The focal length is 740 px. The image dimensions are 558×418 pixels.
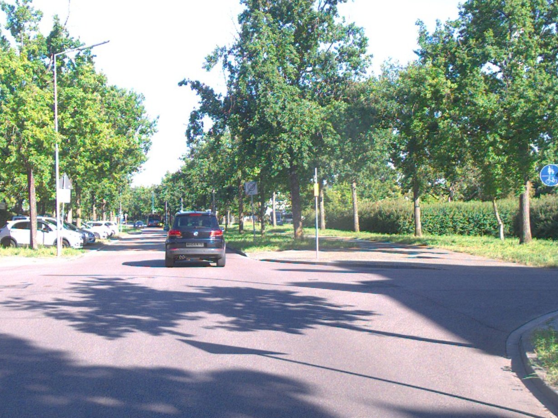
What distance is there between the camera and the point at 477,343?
28.8 feet

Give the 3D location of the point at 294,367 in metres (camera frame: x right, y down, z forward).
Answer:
(0.15, 1.49, 7.32)

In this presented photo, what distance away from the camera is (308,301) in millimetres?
12347

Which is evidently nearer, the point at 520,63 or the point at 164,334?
the point at 164,334

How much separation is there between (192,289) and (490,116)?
49.1ft

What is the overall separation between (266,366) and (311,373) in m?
0.49

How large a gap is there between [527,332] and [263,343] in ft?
11.1

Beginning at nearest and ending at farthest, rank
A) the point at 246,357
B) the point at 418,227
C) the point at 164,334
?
the point at 246,357 → the point at 164,334 → the point at 418,227

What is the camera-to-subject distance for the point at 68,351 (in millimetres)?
8177

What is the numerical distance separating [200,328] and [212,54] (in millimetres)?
24034

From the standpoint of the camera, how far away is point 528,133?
25.1m

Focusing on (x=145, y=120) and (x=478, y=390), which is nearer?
(x=478, y=390)

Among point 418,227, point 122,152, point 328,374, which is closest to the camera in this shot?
point 328,374

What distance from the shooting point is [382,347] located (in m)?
8.33

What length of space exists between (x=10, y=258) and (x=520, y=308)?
22.9 meters

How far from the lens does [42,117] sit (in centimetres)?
3035

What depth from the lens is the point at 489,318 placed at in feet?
34.8

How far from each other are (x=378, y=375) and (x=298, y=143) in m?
23.5

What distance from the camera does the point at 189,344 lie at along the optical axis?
8421 millimetres

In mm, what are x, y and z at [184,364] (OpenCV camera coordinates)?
(-937, 1477, 7273)

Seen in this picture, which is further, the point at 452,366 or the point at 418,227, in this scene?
the point at 418,227

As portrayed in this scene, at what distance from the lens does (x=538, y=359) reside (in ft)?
24.2

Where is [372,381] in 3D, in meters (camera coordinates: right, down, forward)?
(0.83, 1.47, 6.62)
